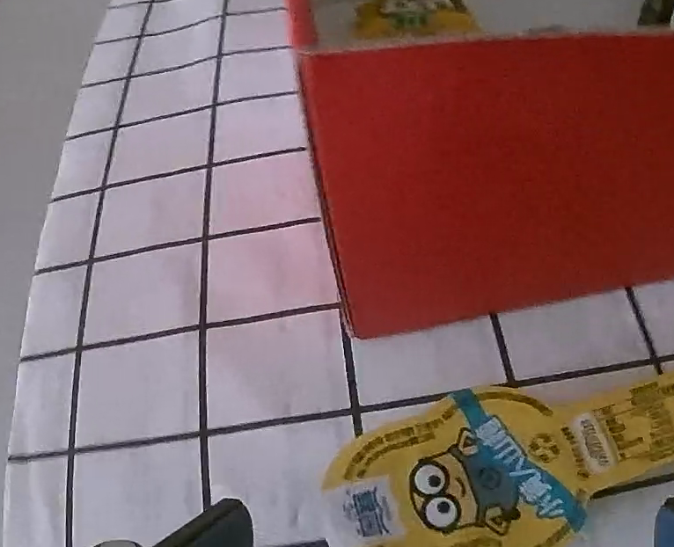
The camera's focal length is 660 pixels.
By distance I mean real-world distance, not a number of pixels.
What distance separates the point at (x=260, y=76) from the point at (x=665, y=373)? Round it.
Answer: approx. 21 centimetres
Could you check if the point at (x=15, y=288) is closer to the camera than 50 centimetres?
Answer: yes
Need the closer of the point at (x=374, y=507) and the point at (x=260, y=76) to the camera.
Answer: the point at (x=374, y=507)
